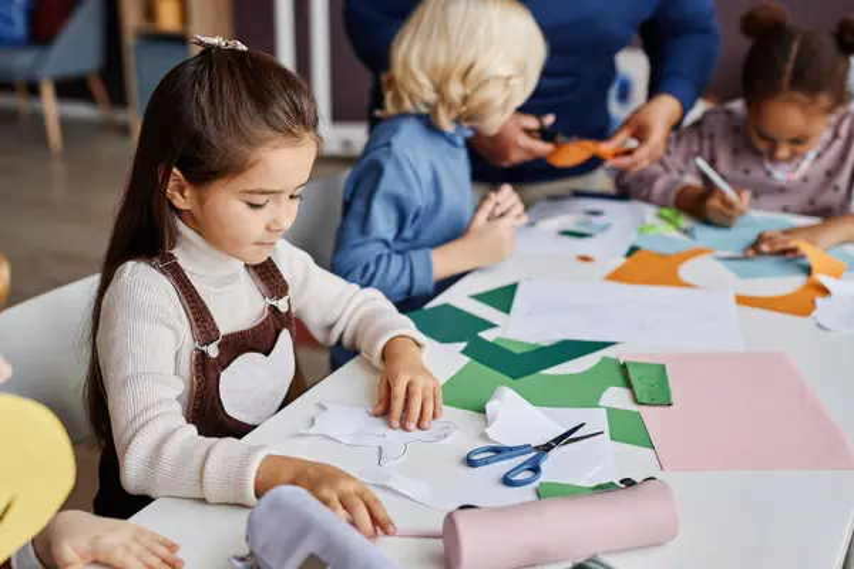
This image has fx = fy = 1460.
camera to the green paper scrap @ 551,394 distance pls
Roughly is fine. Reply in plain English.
It's about 1.5 m away.
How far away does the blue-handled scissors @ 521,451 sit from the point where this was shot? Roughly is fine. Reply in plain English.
1.4 m, roughly.
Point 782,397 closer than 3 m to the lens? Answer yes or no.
yes
